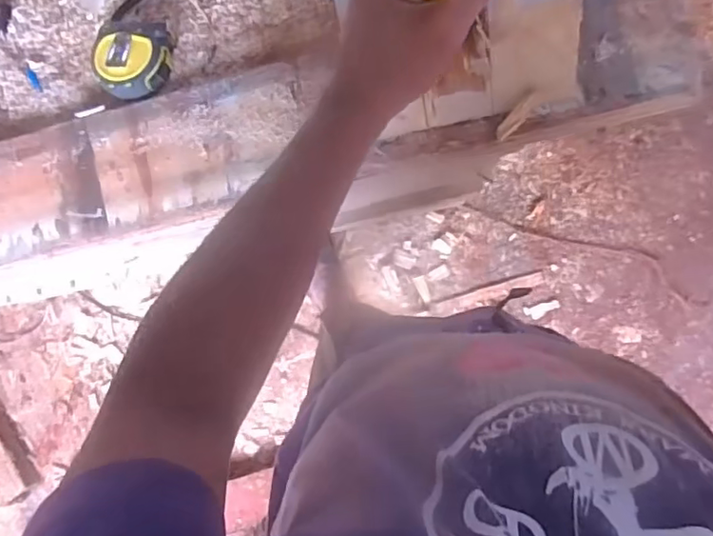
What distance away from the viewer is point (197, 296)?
1.077 feet

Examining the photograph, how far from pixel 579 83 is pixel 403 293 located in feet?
2.768

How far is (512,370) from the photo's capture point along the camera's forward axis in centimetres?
35.1

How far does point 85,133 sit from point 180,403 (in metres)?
0.322

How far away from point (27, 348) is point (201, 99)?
122.0cm

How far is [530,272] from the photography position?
1.285 m

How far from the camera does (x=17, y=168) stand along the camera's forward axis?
0.535 metres

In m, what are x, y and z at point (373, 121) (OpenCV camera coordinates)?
(0.009, -0.086, 0.334)

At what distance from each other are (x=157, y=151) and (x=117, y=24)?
130mm

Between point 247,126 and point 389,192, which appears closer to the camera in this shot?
point 247,126

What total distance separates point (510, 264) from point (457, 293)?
5.28 inches

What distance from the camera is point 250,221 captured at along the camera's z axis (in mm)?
339

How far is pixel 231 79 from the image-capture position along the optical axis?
0.512 metres

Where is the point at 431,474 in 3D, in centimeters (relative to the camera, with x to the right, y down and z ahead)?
(3.5, 9.9, 28.4)

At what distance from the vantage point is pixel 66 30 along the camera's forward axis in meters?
0.552

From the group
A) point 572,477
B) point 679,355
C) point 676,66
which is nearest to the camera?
point 572,477

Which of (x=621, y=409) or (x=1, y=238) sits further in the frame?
(x=1, y=238)

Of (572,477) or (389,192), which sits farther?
(389,192)

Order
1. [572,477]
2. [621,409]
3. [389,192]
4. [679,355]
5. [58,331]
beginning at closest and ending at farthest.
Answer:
1. [572,477]
2. [621,409]
3. [389,192]
4. [679,355]
5. [58,331]

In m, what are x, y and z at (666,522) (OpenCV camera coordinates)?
(0.127, 0.104, 0.248)

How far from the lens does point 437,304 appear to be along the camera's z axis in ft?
4.170

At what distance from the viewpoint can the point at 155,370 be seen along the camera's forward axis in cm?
31.8

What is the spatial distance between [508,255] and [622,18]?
33.00 inches
